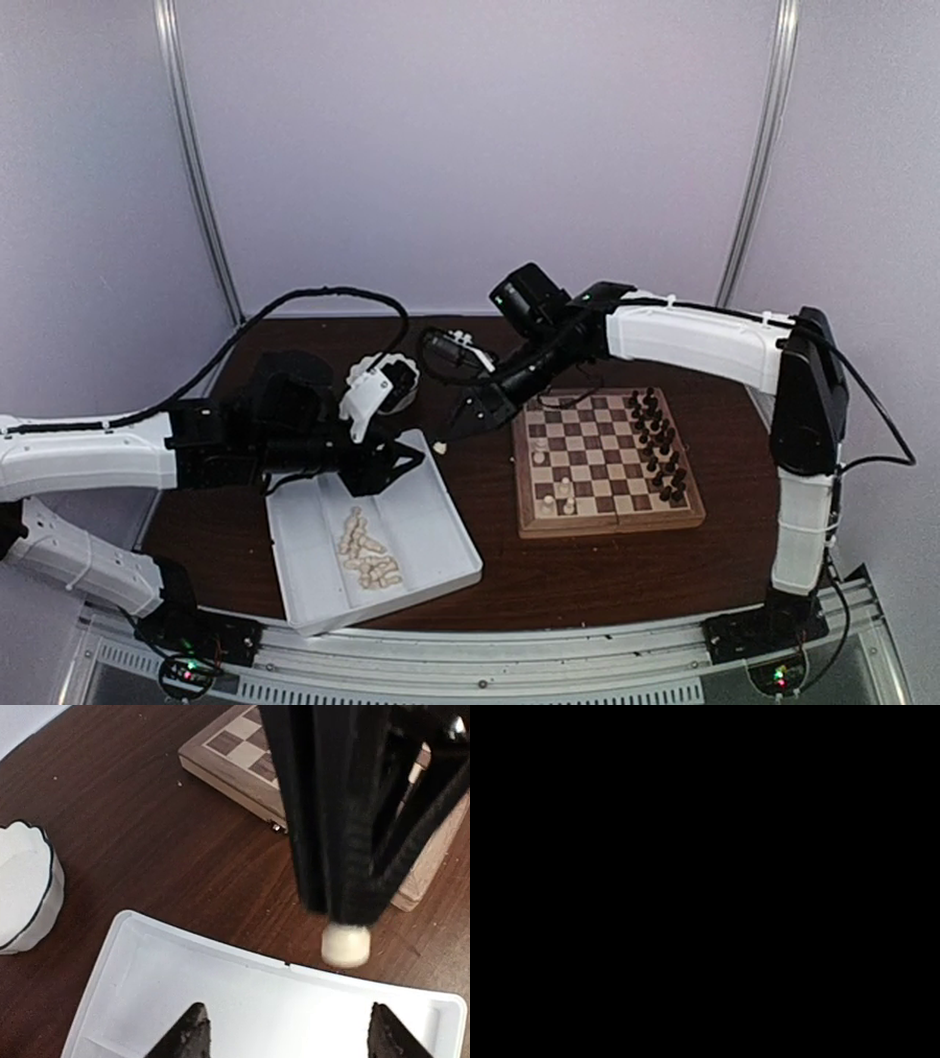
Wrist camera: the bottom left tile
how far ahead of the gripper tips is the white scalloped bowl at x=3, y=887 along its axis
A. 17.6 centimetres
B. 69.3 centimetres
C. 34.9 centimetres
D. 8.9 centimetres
A. 17.6 centimetres

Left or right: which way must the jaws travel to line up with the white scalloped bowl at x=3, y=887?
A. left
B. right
A. left

